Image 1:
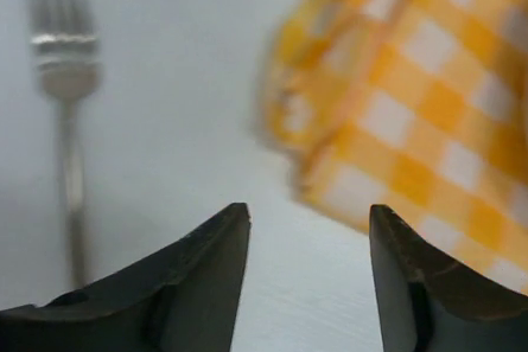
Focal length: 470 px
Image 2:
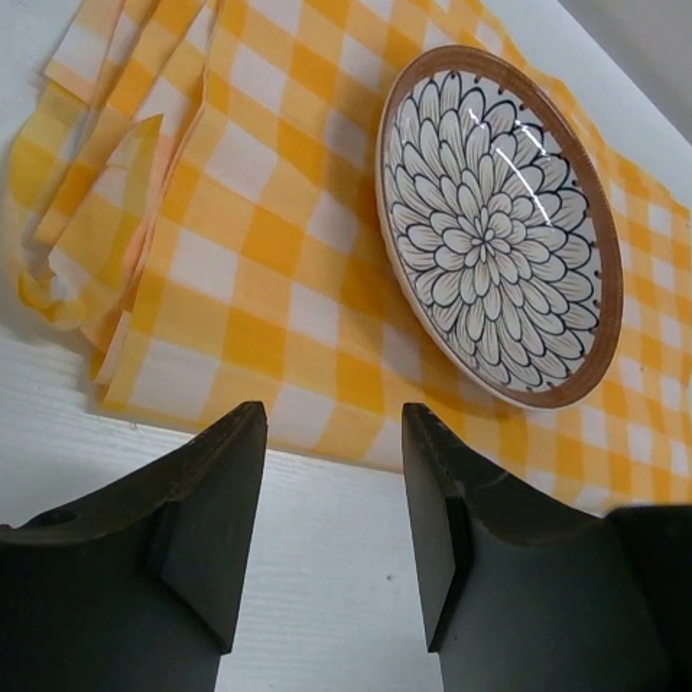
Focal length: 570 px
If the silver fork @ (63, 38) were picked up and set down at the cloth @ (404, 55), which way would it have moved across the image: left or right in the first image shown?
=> Right.
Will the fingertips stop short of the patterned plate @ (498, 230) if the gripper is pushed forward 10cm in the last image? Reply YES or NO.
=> YES.
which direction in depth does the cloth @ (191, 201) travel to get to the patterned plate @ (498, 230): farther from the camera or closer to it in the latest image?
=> Farther.
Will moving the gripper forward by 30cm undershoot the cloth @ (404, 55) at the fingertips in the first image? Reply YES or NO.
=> NO.
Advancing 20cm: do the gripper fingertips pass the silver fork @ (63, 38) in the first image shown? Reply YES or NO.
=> YES.
